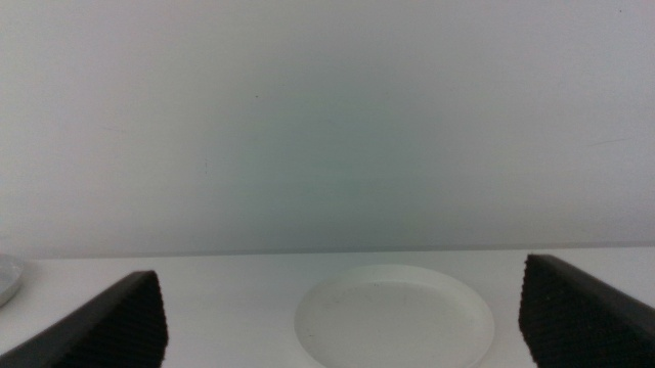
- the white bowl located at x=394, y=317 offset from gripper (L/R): Right: 2.5 inches
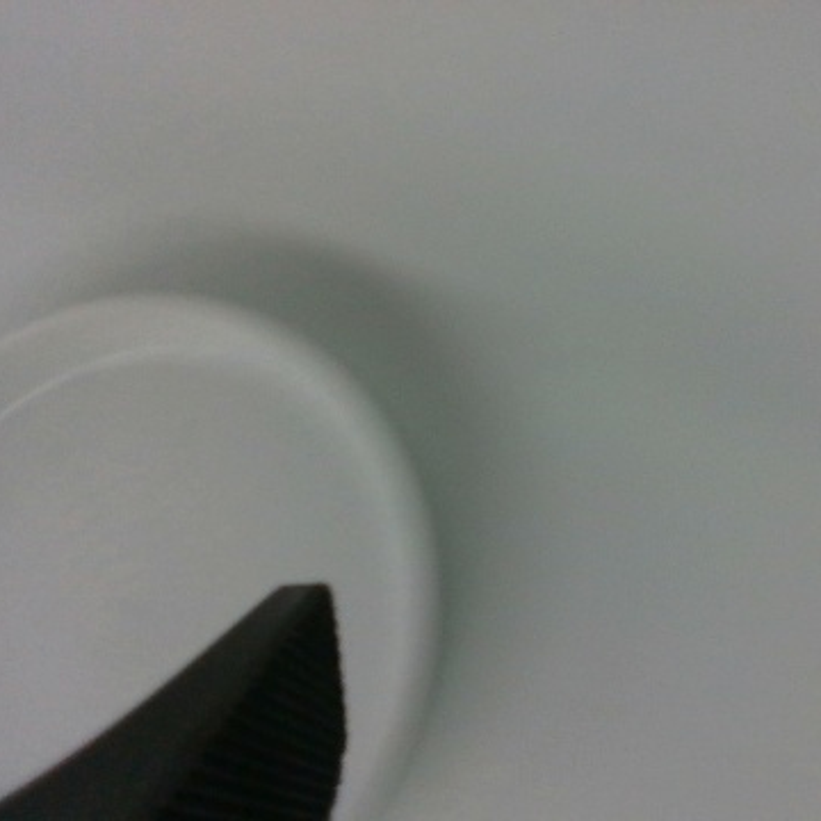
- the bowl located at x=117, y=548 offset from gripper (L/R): Left: 5.7 inches
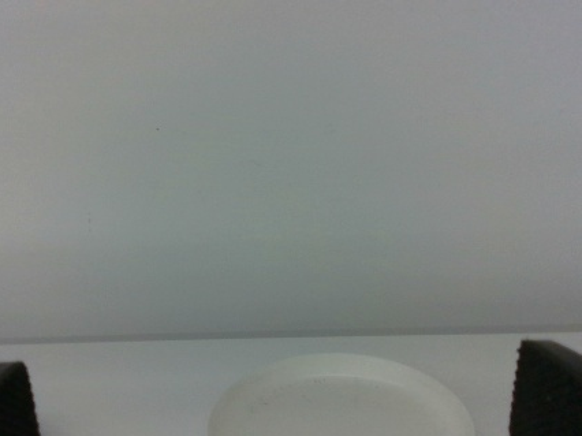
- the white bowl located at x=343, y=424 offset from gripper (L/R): Right: 2.5 inches
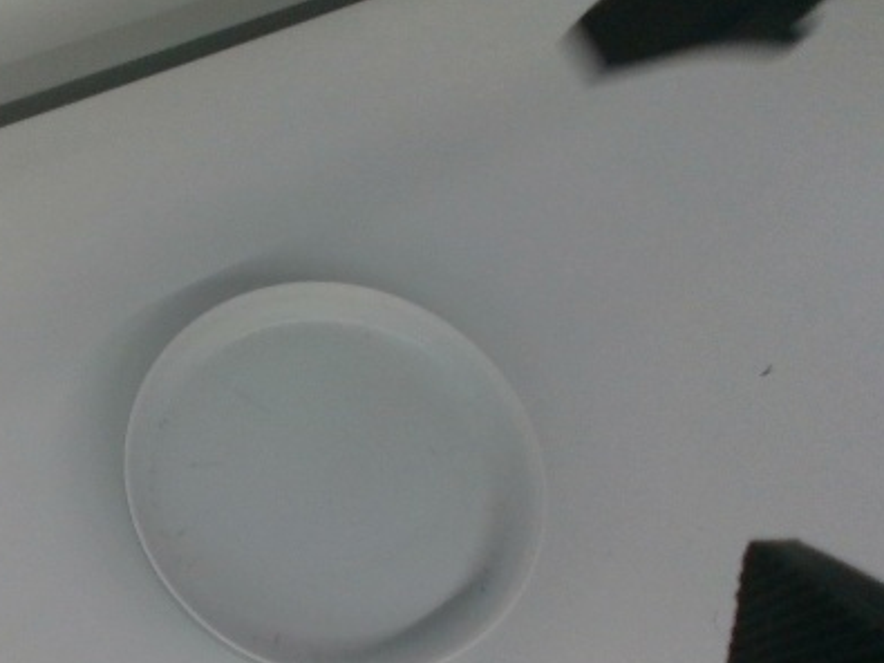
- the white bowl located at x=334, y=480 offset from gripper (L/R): Right: 0.7 inches
